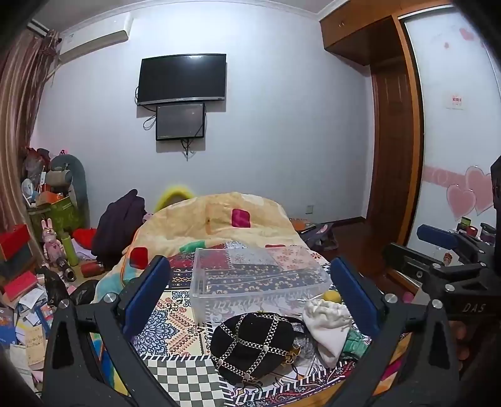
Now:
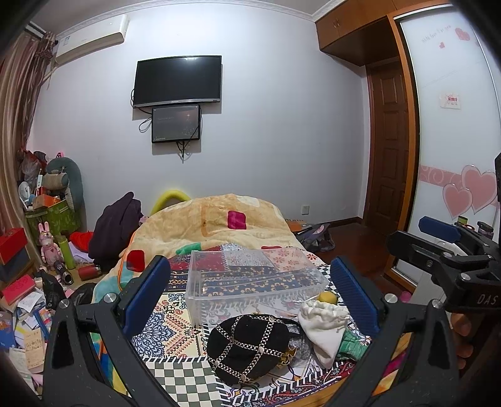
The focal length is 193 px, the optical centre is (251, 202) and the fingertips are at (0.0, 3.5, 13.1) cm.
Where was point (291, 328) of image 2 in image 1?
[295, 327]
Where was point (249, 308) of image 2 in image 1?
[253, 306]
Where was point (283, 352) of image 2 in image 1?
[287, 351]
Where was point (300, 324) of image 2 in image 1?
[304, 322]
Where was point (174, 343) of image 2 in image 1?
[177, 341]
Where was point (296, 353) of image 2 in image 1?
[300, 352]
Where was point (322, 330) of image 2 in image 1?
[327, 329]
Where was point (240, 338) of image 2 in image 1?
[245, 336]
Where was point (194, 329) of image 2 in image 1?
[198, 327]
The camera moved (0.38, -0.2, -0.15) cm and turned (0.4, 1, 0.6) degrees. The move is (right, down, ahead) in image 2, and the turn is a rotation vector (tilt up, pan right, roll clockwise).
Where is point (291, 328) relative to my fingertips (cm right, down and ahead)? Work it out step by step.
In image 1: (295, 327)
Lens distortion: too large to triangulate
Estimated depth ≈ 24.9 cm
Right of the camera ≈ 6.3 cm
Down from the camera ≈ 19.7 cm
From the fingertips = (right, down, depth) - fingertips = (6.3, 19.7, 24.9) - (0.0, 3.5, 13.1) = (6.3, 16.2, 11.8) cm
If I closed now, would that point be between the fingertips? no
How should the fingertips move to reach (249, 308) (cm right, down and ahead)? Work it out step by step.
In image 1: (253, 306)
Lens distortion: too large to triangulate
Estimated depth ≈ 29.4 cm
Right of the camera ≈ -0.3 cm
Down from the camera ≈ 18.1 cm
From the fingertips = (right, down, depth) - fingertips = (-0.3, 18.1, 29.4) - (0.0, 3.5, 13.1) = (-0.3, 14.6, 16.3) cm
If I closed now, would that point be between the fingertips? no
